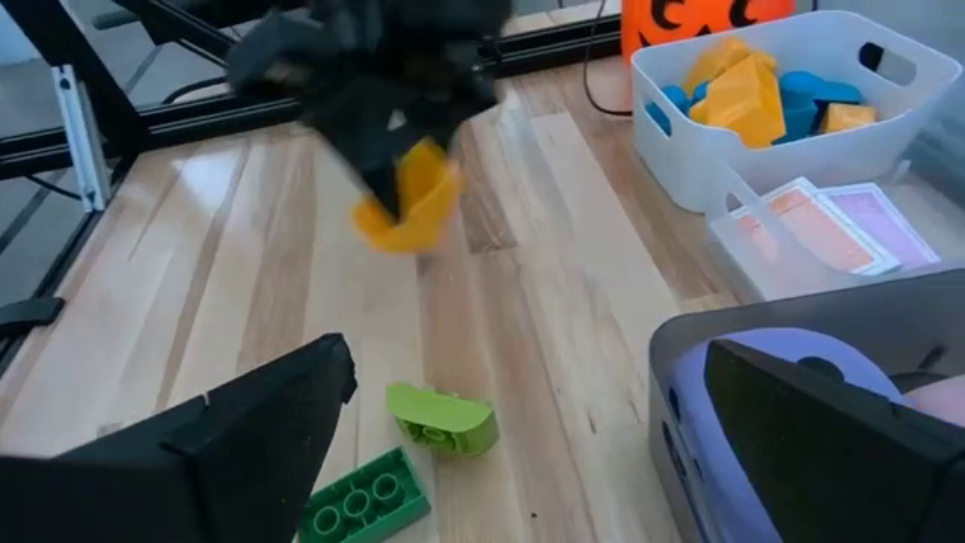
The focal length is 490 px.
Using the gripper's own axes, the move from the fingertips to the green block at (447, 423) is 3.0 cm to the left, 11.0 cm down and 12.2 cm forward.
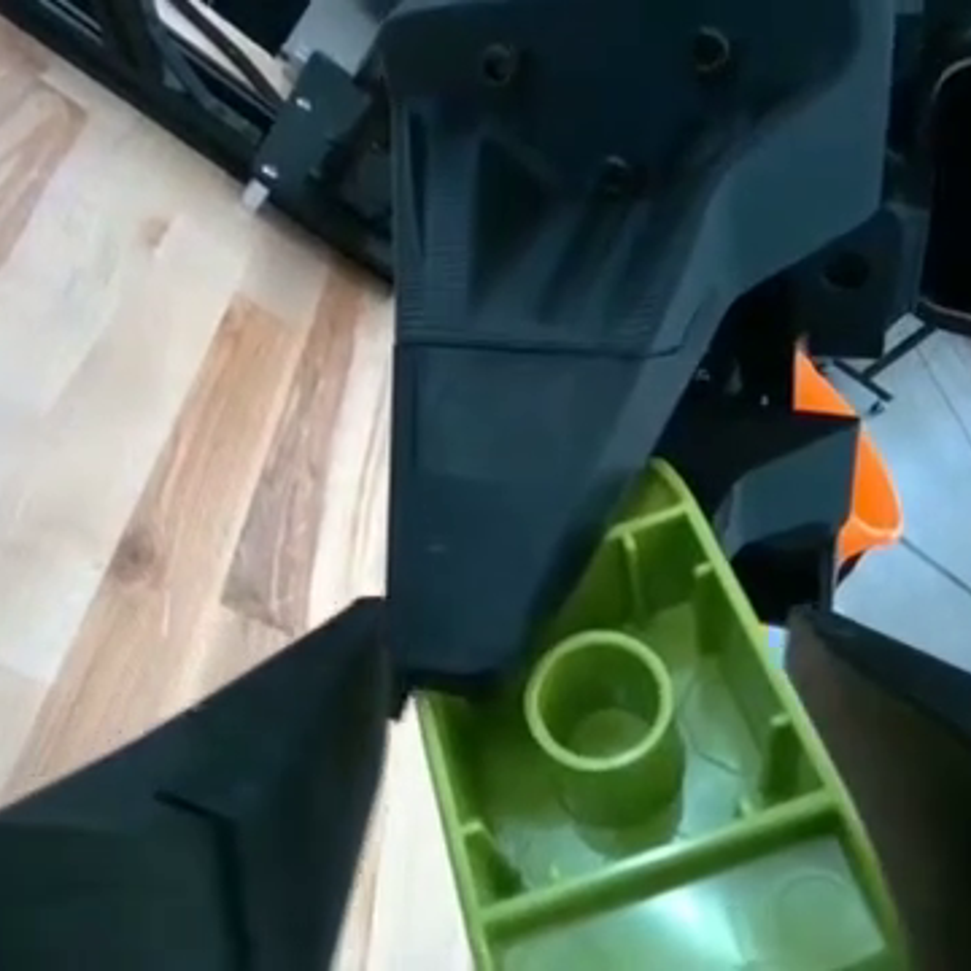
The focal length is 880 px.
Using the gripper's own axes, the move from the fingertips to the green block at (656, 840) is 0.3 cm to the right, 0.4 cm down and 3.0 cm back.
